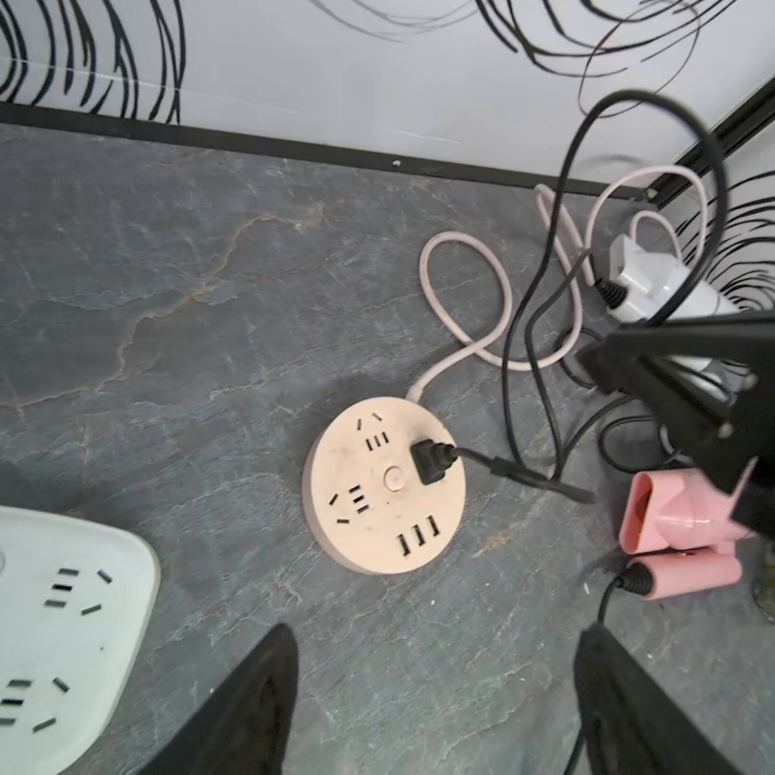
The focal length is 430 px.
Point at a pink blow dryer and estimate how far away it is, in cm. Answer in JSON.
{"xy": [679, 512], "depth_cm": 36.8}
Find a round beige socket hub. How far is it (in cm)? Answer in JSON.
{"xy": [382, 520], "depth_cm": 27.5}
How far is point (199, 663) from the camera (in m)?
0.23
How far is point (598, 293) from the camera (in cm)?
49.1
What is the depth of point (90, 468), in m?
0.24
